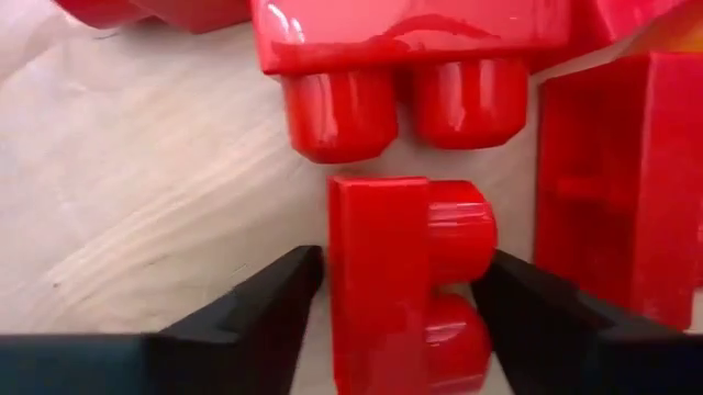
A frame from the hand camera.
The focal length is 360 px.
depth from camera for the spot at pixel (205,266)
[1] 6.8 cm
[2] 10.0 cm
[2] 10.0 cm
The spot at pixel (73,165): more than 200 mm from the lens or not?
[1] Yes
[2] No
[2] No
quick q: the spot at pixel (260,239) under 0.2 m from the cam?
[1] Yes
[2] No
[1] Yes
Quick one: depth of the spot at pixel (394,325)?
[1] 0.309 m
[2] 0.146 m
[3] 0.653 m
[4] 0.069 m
[4] 0.069 m
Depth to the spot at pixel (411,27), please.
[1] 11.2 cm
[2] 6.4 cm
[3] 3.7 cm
[2] 6.4 cm
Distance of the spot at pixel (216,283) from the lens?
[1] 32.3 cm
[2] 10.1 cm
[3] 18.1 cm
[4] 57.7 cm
[2] 10.1 cm
